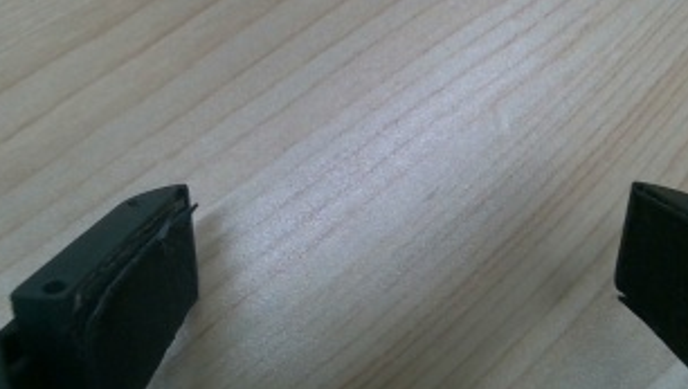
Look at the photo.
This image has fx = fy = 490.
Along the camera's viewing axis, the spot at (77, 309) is 0.059 m out.
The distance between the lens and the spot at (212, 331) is 0.104 m.
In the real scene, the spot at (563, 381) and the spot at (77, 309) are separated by 0.094 m, point to point.
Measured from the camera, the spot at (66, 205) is 0.109 m away.
